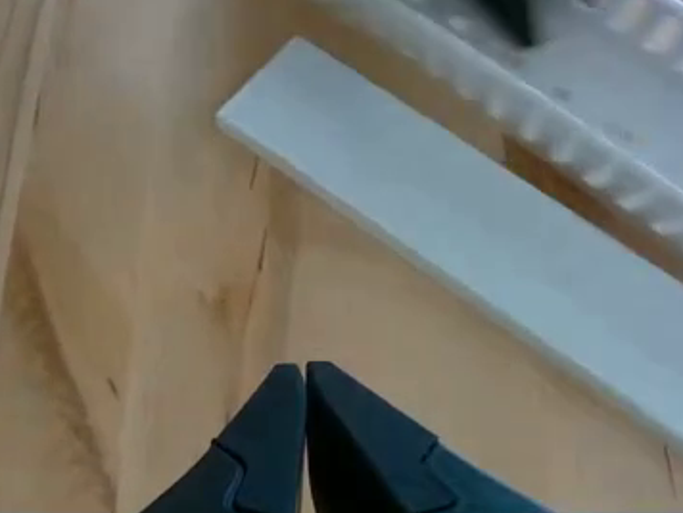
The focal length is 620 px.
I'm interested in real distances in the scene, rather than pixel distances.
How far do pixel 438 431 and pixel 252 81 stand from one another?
145mm

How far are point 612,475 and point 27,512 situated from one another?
18.1 cm

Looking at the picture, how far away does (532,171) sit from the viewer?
24.6 cm

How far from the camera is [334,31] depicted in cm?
26.0

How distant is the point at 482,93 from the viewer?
9.84 inches

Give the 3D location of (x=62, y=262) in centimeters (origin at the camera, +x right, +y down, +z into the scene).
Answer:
(-9.5, 0.2, 20.3)

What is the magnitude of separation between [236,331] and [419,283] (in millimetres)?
65

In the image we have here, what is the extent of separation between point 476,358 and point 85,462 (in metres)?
0.130

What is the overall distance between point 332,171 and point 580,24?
0.353 ft

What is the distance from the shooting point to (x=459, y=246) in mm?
228

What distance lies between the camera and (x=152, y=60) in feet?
0.794

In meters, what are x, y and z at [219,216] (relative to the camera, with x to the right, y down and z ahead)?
(-0.044, -0.014, 0.219)

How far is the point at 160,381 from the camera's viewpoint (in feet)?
0.631

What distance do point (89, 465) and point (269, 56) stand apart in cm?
16.6

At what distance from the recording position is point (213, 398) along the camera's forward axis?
0.193 m

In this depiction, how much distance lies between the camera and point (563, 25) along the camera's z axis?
247mm

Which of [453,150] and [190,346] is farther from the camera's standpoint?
[453,150]

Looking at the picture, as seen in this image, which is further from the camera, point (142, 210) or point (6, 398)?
point (142, 210)

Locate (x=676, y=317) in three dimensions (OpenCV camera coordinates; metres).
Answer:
(0.115, 0.022, 0.230)

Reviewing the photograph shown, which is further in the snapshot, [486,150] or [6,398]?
[486,150]

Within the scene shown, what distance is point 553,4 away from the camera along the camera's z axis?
0.806 ft
